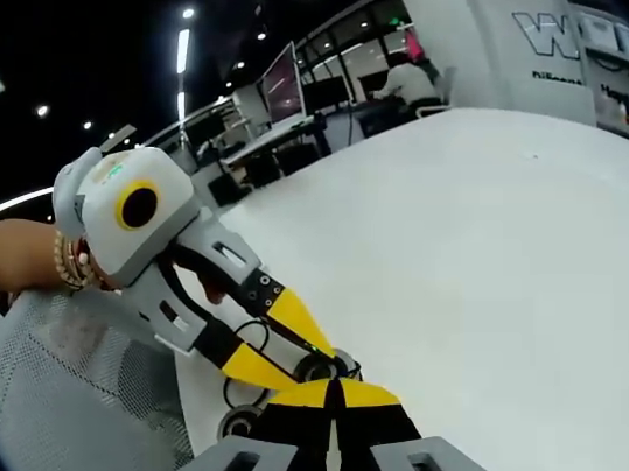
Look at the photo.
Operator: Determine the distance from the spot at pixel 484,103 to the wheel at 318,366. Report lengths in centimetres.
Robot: approx 227.5 centimetres
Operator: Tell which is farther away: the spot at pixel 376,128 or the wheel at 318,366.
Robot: It's the spot at pixel 376,128.
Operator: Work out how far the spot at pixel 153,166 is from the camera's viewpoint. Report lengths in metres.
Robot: 0.111 metres from the camera.
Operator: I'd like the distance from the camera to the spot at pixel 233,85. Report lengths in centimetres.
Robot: Looks like 430.8 centimetres.
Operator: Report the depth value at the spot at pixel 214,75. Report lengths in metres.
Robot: It's 3.555 metres away.
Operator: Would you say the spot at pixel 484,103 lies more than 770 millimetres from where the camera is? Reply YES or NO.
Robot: YES.
